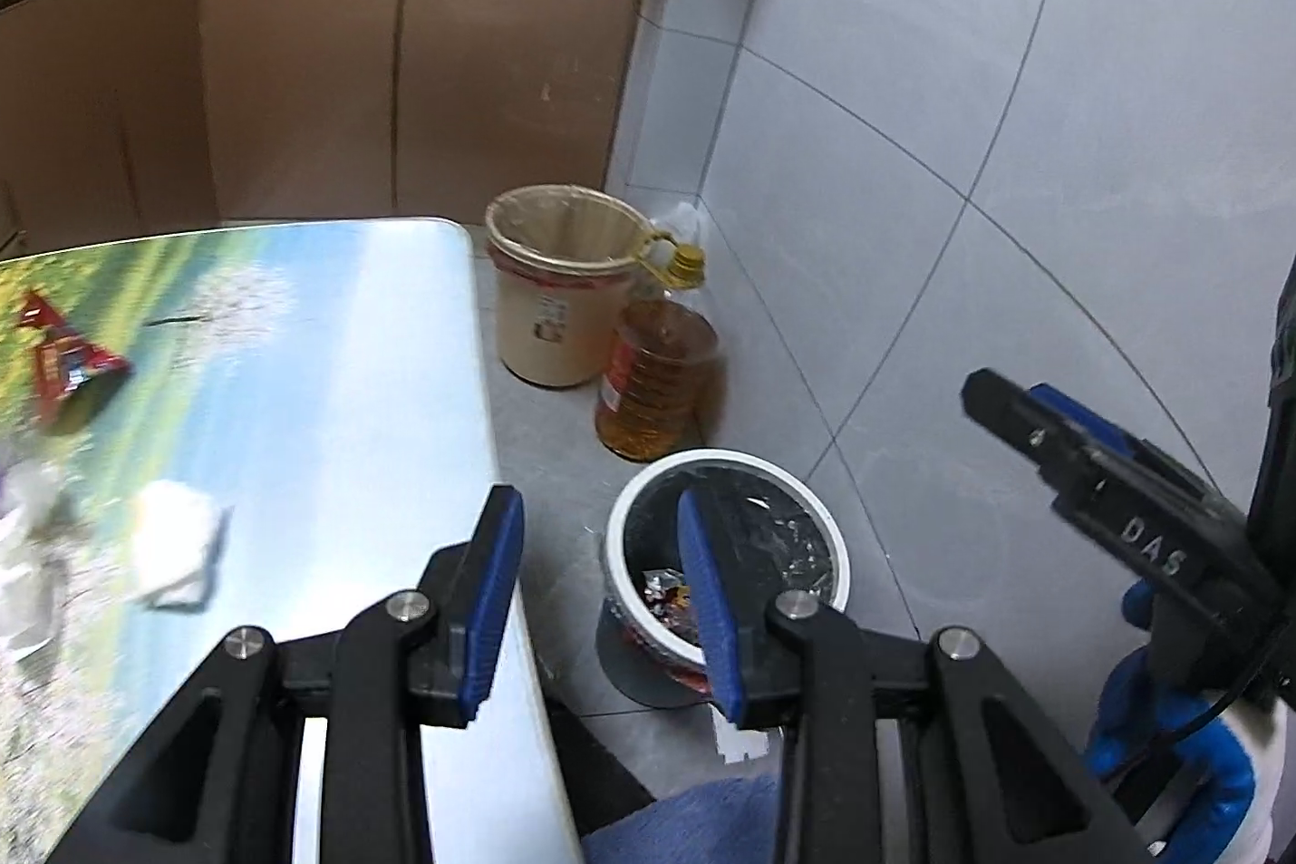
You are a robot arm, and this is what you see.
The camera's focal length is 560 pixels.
* **the beige bucket at (576, 273) physical width:** 0.204 metres
* **the beige bucket at (576, 273) tip-to-tip length:** 0.355 metres
* **estimated depth of the white tissue at (174, 519):** 0.203 metres
